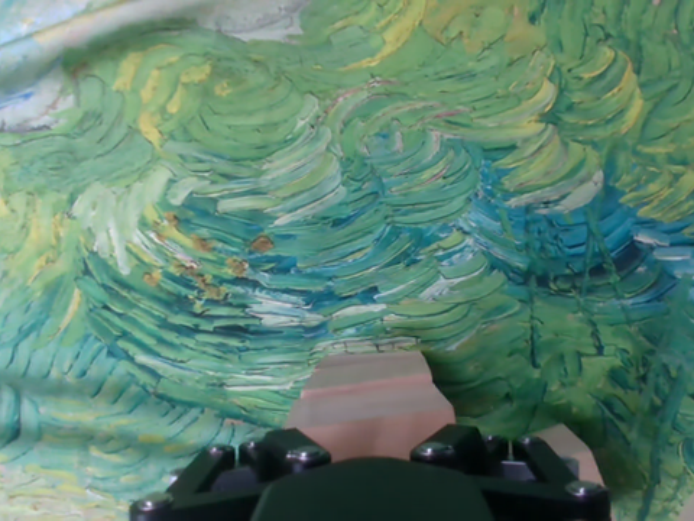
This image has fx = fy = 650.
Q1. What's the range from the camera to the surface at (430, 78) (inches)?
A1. About 15.7 inches

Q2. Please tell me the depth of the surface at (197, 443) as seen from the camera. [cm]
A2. About 40.3 centimetres

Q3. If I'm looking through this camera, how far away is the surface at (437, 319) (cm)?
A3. About 39.4 centimetres

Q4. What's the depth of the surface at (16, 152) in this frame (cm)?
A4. About 41.6 centimetres

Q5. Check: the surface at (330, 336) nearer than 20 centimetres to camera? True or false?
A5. False

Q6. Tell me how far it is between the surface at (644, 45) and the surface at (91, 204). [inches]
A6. About 13.9 inches

